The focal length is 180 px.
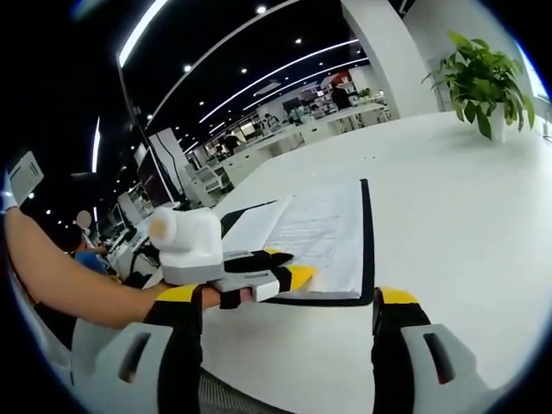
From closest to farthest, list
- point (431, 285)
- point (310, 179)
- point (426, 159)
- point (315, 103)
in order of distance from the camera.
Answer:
point (431, 285)
point (426, 159)
point (310, 179)
point (315, 103)

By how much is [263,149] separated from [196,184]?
1.62 metres

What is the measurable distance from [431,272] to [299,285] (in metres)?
0.17

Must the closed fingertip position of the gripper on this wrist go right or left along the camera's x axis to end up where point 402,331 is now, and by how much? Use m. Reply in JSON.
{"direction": "right", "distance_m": 0.070}

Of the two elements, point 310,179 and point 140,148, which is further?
point 140,148

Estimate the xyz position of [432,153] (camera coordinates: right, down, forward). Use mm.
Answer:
(405, -156, 354)

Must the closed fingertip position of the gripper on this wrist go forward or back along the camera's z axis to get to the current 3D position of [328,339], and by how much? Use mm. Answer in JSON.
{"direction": "forward", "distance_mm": 30}

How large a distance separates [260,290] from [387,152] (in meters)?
0.54

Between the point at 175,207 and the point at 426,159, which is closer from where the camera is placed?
the point at 426,159

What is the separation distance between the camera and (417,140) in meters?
0.47

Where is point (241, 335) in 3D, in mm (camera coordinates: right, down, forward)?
(-56, 167, 201)

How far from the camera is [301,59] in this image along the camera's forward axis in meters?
3.77

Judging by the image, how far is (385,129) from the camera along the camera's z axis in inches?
28.56

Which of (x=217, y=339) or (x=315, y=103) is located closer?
(x=217, y=339)

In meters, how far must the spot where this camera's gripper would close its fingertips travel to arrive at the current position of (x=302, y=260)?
0.14

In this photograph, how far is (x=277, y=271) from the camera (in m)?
0.21

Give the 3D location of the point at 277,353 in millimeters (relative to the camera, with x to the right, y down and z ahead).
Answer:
(-7, 161, 161)

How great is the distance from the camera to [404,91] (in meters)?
1.71

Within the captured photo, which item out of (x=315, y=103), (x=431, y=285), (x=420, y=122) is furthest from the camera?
(x=315, y=103)

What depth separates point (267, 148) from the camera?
2.97m

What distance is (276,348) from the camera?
168mm

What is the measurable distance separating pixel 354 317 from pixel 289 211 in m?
0.29

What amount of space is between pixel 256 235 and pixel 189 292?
0.925 feet

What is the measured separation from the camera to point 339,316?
173 mm

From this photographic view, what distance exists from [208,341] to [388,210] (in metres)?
0.36

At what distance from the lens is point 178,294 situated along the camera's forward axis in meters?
0.12

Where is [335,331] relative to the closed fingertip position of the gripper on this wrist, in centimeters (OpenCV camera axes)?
(5.2, 6.8, 3.4)
